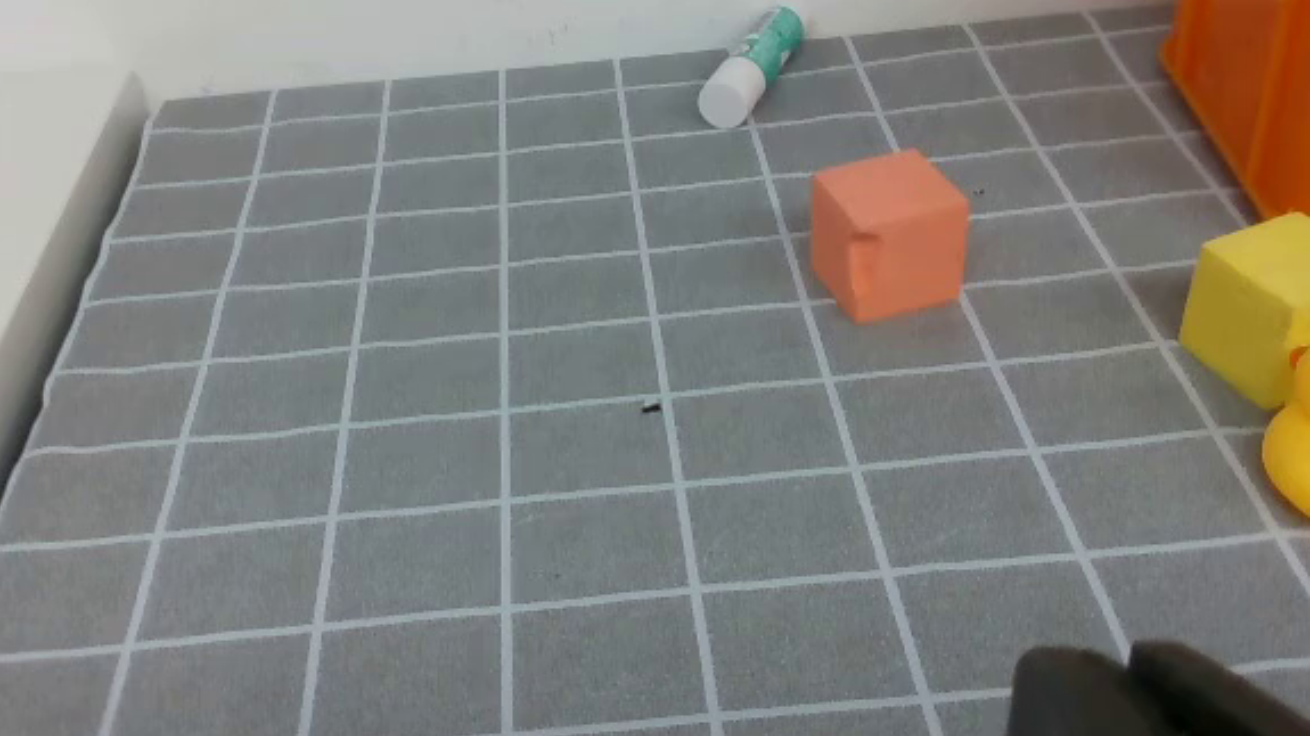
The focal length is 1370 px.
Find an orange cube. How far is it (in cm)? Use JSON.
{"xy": [887, 249], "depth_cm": 42.4}
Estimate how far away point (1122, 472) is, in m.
0.38
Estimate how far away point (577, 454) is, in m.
0.40
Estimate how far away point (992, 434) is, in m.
0.39
